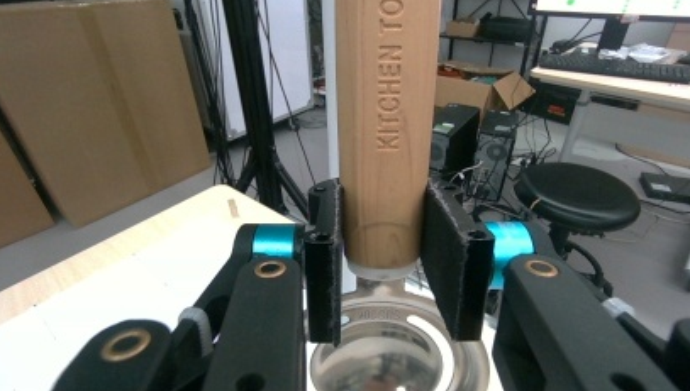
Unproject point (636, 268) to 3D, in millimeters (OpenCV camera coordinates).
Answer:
(1085, 272, 1365)

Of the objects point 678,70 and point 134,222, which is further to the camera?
point 134,222

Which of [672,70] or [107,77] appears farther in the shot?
[107,77]

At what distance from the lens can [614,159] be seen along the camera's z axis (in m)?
2.036

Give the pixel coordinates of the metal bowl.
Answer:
(383, 366)

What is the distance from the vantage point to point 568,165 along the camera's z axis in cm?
112.0

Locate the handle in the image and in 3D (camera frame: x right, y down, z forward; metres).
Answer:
(383, 121), at (0.010, -0.018, 0.091)

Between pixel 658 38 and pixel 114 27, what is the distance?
8.561 feet

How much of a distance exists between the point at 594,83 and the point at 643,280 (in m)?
0.734

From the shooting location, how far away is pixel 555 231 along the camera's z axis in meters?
1.091

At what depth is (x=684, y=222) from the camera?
62.11 inches

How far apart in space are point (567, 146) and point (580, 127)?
98 millimetres

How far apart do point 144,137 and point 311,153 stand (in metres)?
0.903

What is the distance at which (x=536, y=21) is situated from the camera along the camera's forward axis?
93.24 inches

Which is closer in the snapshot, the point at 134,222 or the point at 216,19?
the point at 216,19

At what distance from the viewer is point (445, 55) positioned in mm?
2946

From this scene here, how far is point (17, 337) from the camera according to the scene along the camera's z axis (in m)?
0.438

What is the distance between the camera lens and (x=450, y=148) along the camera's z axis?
1574 millimetres

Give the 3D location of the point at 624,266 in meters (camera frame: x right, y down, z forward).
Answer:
(1.046, 0.267, 1.371)
